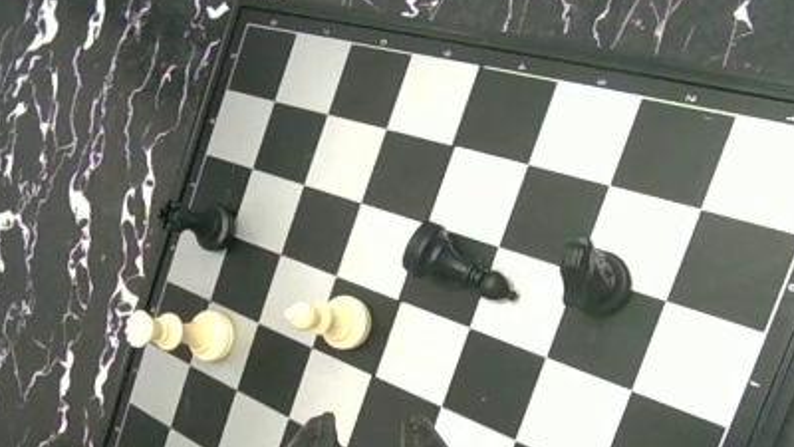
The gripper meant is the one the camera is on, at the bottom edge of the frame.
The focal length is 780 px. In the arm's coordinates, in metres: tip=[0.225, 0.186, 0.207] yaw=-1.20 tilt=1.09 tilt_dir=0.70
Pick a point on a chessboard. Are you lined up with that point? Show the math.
Chessboard: pixel (622, 428)
Spot straight below the gripper: (611, 433)
Offset right in the image ≈ 0.004 m
Offset up in the image ≈ 0.002 m
Image right, in the arm's axes = (cos(yaw), sin(yaw)) = (cos(-1.20), sin(-1.20)) = (0.362, -0.932)
Image up, in the arm's axes = (-sin(yaw), cos(yaw)) = (0.932, 0.362)
Move = offset right × image right + offset up × image up = 0.004 × (0.362, -0.932) + 0.002 × (0.932, 0.362) = (0.003, -0.003) m
New position = tip + move = (0.225, 0.186) + (0.003, -0.003) = (0.228, 0.183) m
Distance to move = √(0.003² + (-0.003)²) = 0.004 m
Lined up (within 0.02 m)? 0.004 < 0.02, so yes
